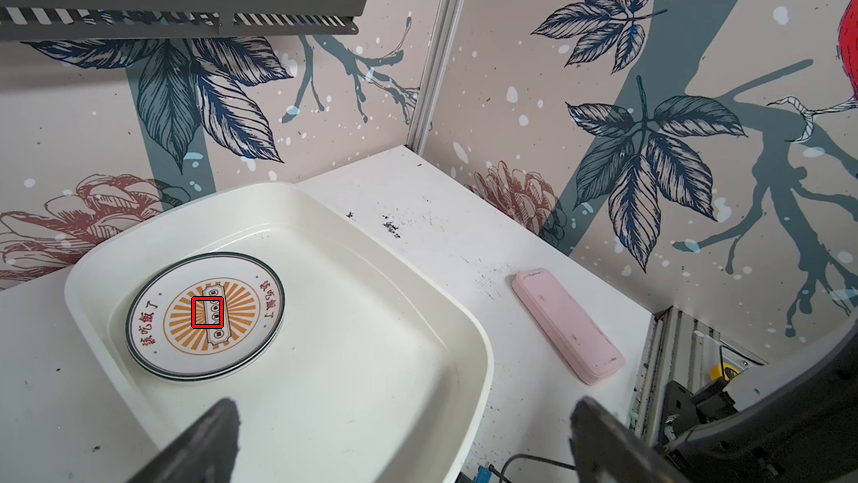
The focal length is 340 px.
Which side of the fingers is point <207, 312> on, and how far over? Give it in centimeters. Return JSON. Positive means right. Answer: {"right_cm": -25.6}
